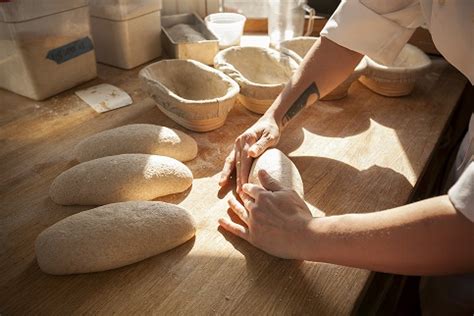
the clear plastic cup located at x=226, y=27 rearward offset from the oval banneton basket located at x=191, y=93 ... 0.8 feet
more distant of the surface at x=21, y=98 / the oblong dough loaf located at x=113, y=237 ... the surface at x=21, y=98
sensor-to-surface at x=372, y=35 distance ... 4.1 feet
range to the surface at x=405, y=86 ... 4.7 feet
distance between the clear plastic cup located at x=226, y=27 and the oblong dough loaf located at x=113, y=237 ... 2.7 feet
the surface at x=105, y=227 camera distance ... 3.2 feet
